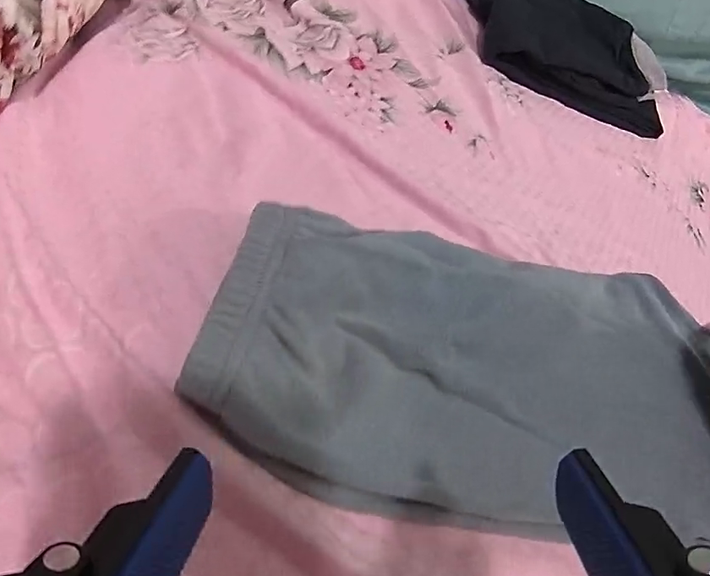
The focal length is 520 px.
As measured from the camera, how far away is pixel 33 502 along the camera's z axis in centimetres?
13.9

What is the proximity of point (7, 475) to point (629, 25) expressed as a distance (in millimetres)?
685

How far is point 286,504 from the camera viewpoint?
0.562 feet

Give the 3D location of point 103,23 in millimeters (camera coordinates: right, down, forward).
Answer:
(-198, -209, 335)

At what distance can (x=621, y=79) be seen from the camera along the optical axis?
483mm

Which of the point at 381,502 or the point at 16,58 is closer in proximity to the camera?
the point at 381,502

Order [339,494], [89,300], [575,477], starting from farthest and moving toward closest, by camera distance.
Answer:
[89,300] → [339,494] → [575,477]

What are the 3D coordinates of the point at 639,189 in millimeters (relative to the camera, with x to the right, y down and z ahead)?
(278, -101, 451)

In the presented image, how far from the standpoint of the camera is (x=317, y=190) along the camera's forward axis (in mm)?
291

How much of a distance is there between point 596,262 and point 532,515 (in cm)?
21.6

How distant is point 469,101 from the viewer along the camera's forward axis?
41.3 cm

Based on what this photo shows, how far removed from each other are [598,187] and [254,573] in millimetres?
405

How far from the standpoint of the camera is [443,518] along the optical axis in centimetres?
18.7

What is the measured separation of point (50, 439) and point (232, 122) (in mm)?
215

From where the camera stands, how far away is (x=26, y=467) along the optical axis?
0.146m

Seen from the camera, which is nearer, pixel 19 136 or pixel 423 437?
pixel 423 437

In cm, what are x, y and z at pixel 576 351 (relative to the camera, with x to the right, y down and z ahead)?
(12.2, 3.4, 26.6)

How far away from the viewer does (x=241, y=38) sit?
0.362m

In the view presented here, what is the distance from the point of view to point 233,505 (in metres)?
0.164

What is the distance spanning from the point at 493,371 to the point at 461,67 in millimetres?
311

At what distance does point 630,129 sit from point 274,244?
486 mm

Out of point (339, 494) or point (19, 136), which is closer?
point (339, 494)

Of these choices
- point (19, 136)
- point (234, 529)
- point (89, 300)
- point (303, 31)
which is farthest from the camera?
point (303, 31)
